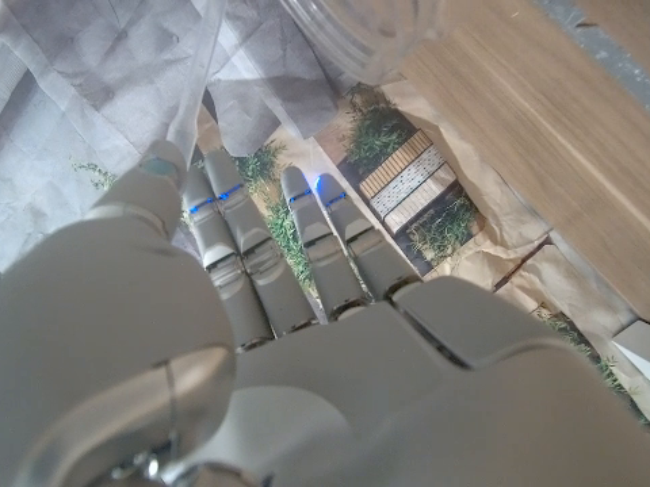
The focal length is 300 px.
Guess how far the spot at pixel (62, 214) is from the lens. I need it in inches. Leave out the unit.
23.2

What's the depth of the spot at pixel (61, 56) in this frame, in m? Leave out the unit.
0.523

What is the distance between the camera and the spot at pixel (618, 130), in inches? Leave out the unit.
9.7

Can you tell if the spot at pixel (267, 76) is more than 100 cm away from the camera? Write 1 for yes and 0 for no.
0

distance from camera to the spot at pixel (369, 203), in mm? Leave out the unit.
478

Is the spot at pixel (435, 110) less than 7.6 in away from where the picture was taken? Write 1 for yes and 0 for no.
0

